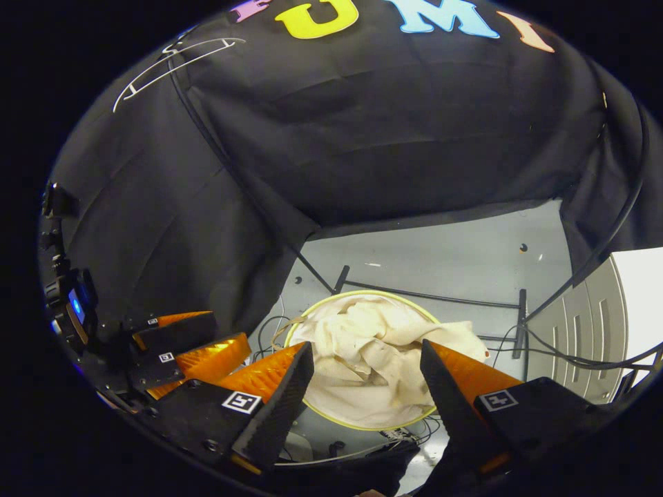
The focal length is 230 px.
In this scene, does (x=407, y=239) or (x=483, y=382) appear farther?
(x=407, y=239)

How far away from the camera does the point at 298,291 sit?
1.284 meters

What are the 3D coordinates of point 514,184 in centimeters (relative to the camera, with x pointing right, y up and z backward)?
(85.8, 36.7, -75.1)

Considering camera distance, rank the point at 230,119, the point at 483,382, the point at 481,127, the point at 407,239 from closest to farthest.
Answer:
the point at 483,382, the point at 481,127, the point at 230,119, the point at 407,239

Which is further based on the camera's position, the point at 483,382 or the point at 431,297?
the point at 431,297

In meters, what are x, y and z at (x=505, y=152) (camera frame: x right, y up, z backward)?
(0.703, 0.475, -0.630)

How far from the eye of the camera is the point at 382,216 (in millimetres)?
1133

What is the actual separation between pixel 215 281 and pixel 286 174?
2.345ft

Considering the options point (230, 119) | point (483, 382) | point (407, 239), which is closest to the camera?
point (483, 382)

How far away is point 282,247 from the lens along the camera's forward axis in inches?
54.14

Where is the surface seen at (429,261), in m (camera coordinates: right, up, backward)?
(0.465, -0.072, -0.971)

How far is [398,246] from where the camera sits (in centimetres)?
109.7

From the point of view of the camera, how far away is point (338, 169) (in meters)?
0.925

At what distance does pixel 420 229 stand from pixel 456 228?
0.630 feet

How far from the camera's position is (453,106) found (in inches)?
21.37

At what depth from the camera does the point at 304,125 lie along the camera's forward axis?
75.4cm

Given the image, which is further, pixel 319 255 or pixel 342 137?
pixel 319 255

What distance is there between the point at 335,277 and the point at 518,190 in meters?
1.108

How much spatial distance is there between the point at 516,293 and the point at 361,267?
78.3 cm

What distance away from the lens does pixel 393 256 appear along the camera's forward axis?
1.084 meters

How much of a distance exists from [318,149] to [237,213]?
559 millimetres

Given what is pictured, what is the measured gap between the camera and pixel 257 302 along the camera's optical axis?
49.96 inches

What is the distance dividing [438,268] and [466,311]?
0.879 ft
